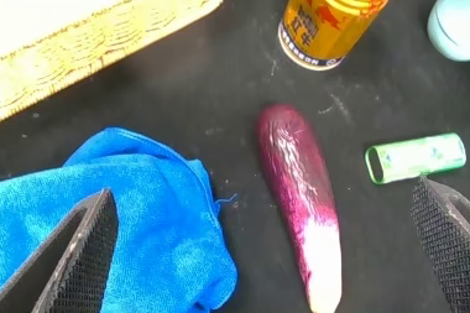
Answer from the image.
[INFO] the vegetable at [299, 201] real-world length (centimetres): 15.1
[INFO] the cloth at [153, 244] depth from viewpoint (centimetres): 24.4
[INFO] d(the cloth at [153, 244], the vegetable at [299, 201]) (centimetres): 10.5
